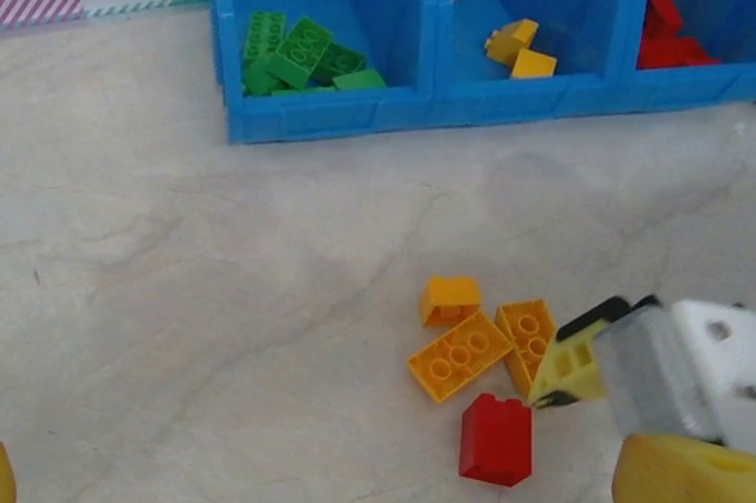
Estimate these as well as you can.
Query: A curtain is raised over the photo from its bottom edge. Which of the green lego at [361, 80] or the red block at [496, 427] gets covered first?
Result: the red block
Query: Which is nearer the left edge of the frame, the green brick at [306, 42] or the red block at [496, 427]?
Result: the green brick
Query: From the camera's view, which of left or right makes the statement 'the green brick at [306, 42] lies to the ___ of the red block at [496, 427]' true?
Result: left
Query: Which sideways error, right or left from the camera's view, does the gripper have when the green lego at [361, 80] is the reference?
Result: left
